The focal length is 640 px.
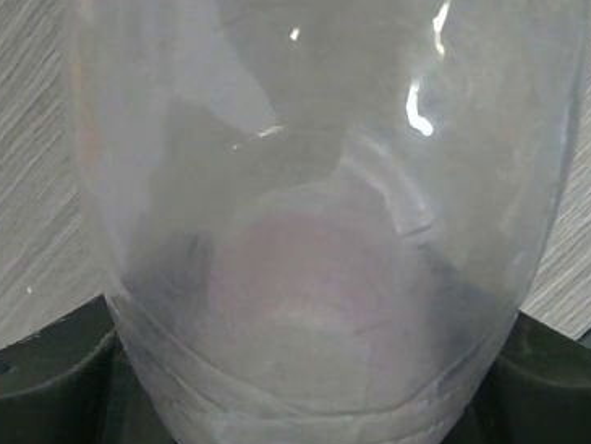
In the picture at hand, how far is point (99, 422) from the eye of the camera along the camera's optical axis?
0.077 m

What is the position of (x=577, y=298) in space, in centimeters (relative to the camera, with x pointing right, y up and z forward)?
(13.9, -3.8, 31.2)

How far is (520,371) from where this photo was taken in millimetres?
73

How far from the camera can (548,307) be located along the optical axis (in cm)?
31.5

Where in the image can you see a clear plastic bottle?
[323,102]

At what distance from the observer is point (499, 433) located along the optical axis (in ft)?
0.235

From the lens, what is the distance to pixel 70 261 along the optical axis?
33.6cm

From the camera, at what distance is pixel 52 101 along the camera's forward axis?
1.035ft

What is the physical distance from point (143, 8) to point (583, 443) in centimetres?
29.0

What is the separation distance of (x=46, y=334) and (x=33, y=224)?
26.1 cm

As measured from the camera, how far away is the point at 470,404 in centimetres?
8.5

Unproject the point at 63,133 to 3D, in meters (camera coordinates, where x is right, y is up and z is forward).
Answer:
(-0.116, 0.045, 0.319)

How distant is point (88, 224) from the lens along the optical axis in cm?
32.6
